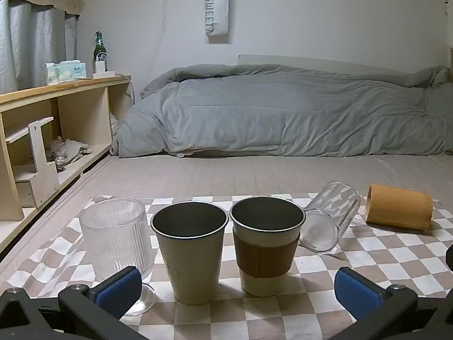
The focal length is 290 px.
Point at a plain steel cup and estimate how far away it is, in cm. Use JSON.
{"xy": [189, 228], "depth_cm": 35.0}
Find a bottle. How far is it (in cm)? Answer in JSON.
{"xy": [100, 55], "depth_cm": 122.5}
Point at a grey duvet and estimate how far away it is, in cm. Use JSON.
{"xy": [274, 110], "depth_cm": 115.6}
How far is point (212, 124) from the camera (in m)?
1.099
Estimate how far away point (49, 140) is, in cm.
102.9
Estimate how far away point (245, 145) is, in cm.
112.4
